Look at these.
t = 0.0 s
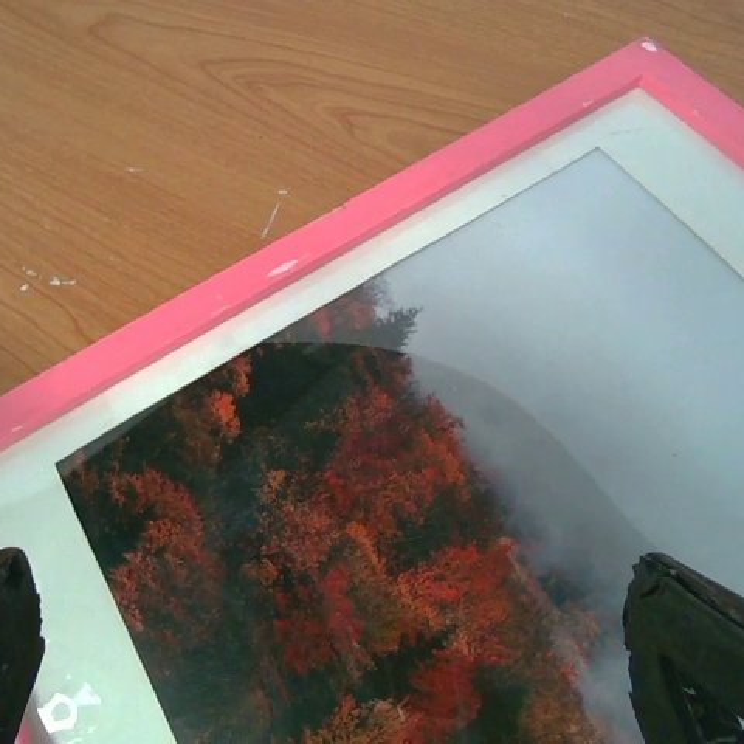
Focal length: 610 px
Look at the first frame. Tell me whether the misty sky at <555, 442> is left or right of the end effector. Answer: right
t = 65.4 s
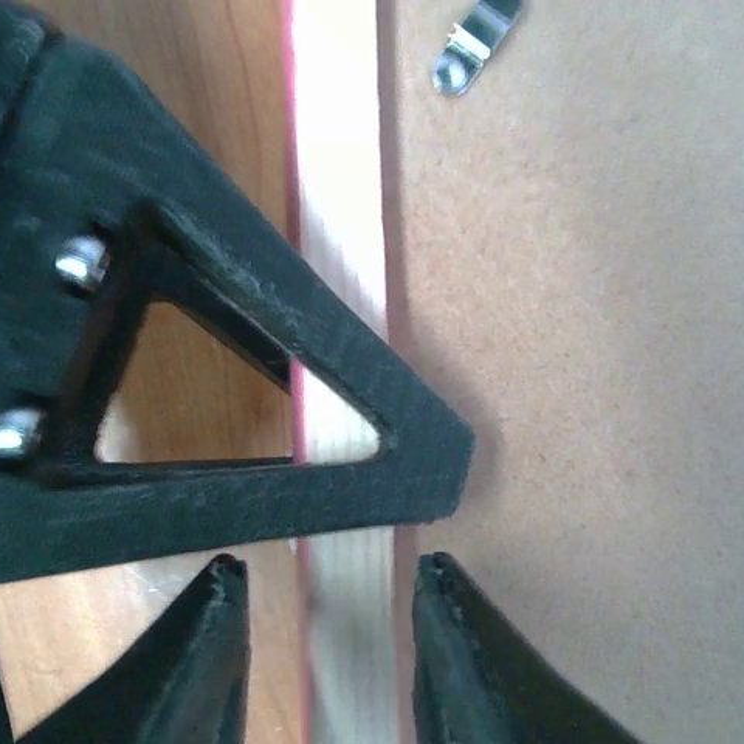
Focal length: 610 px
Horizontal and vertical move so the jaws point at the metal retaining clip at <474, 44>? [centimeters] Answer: right by 4.2, up by 7.6
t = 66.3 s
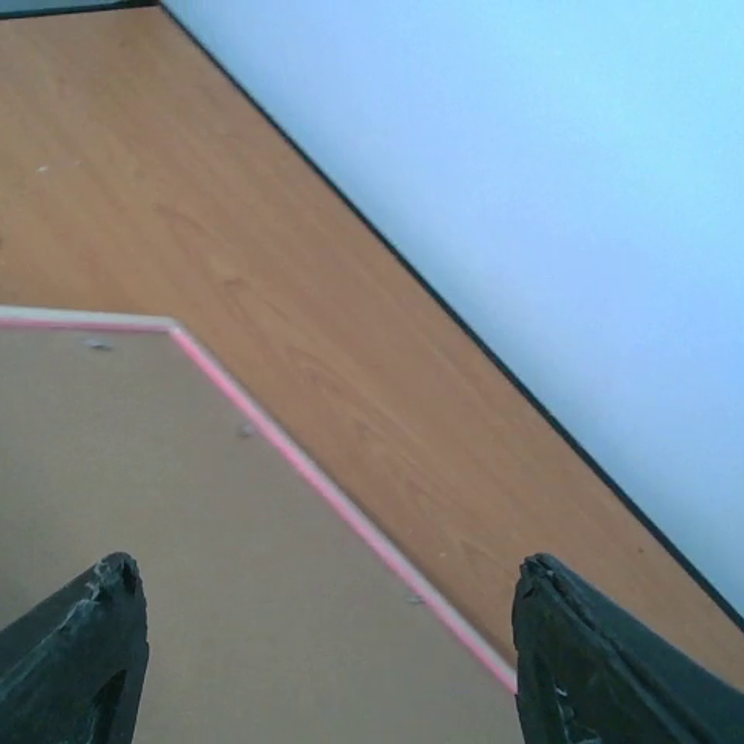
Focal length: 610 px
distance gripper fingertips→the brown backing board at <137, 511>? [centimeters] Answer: 32.3
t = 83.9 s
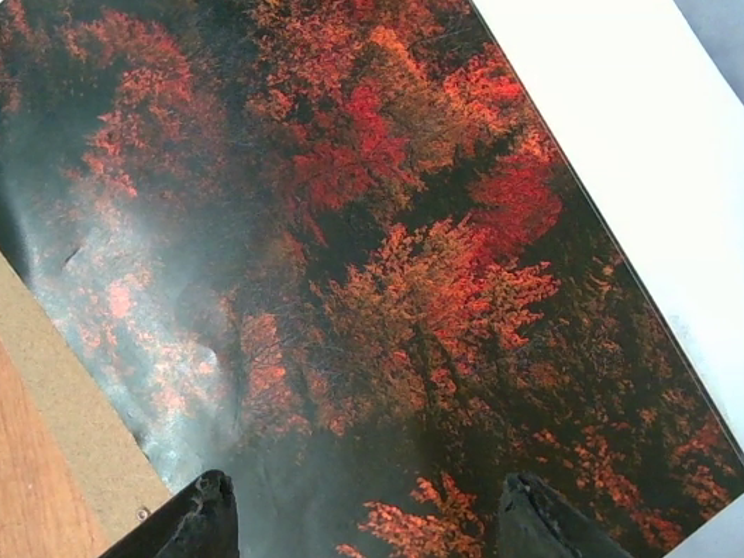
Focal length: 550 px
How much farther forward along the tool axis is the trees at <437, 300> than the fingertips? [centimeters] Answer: 7.3
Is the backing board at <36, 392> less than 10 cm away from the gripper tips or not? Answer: No.
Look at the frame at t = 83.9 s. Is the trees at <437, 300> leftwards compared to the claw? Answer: No.
